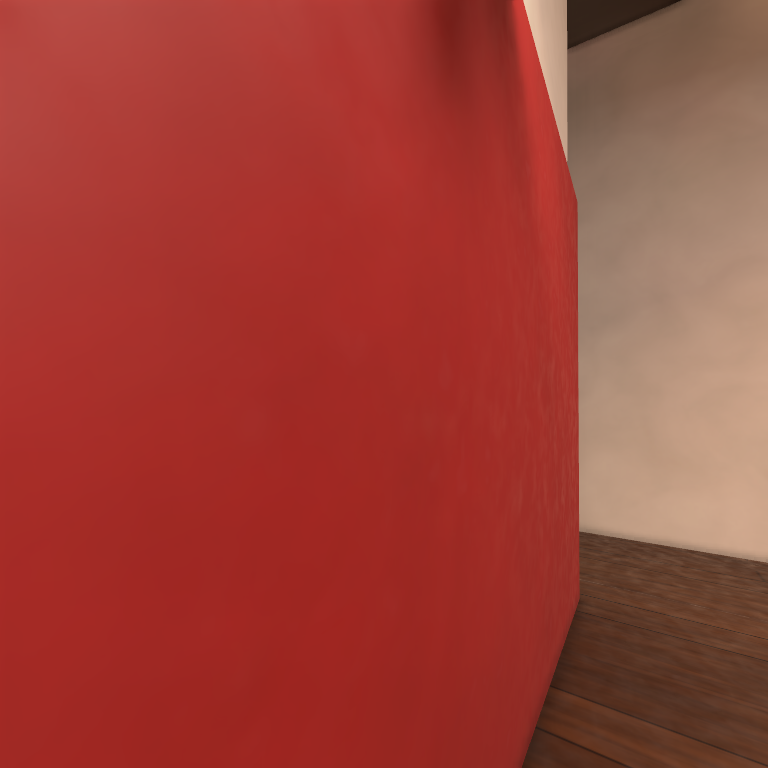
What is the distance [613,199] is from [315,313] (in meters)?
2.332

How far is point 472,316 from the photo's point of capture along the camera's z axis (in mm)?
452

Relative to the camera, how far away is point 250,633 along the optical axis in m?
0.189

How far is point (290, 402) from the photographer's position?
21.3cm

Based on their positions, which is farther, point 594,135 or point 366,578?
point 594,135

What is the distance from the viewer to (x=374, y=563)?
27.8 centimetres

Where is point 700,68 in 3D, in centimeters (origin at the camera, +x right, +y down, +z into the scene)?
(148.8, -148.3, 186.9)

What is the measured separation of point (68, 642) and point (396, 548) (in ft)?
0.694

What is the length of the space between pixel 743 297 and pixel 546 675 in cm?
181.0

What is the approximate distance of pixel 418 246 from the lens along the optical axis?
34.2 cm

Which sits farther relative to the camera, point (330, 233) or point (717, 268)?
point (717, 268)

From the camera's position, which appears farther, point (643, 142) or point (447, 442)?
point (643, 142)

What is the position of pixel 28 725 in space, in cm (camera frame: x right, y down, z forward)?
(-10.8, 10.4, 12.1)

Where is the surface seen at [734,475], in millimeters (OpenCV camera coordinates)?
(1474, 385, 1672)

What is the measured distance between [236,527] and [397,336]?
18.1 cm

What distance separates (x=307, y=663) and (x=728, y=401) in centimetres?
212.5

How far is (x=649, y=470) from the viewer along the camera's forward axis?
1.831 metres

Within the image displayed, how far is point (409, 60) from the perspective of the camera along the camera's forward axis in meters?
0.333

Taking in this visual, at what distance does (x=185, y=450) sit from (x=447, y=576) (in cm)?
30.6

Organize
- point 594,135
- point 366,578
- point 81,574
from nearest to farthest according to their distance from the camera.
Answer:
point 81,574 < point 366,578 < point 594,135

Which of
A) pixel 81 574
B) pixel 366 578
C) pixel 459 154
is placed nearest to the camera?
pixel 81 574

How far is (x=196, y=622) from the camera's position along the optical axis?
0.166 metres

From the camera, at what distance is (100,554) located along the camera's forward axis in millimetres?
137
